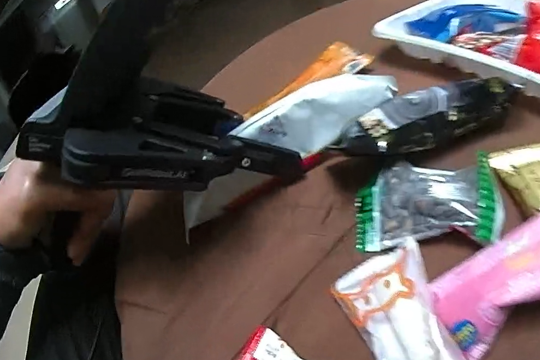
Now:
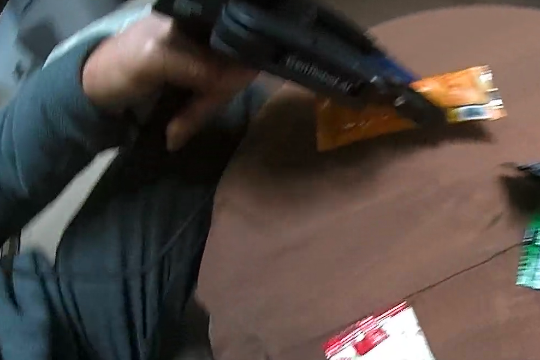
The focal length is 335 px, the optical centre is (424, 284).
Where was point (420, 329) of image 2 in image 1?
[282, 342]
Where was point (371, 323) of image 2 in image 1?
[244, 356]
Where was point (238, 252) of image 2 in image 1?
[142, 340]
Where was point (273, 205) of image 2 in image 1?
[155, 288]
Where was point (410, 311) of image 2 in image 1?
[269, 331]
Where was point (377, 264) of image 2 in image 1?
[238, 301]
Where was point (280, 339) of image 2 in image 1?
out of view
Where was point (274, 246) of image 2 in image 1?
[164, 322]
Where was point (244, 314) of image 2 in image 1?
out of view
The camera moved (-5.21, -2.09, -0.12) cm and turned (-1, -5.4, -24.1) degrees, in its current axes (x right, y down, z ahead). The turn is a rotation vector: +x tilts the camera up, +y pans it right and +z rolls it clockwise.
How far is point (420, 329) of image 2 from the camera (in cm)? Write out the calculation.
Same point in image 1: (282, 342)
Lens distortion: too large to triangulate
Depth ≈ 14.8 cm
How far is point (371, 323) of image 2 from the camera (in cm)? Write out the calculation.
Same point in image 1: (244, 356)
Lens distortion: too large to triangulate
Depth ≈ 14.9 cm
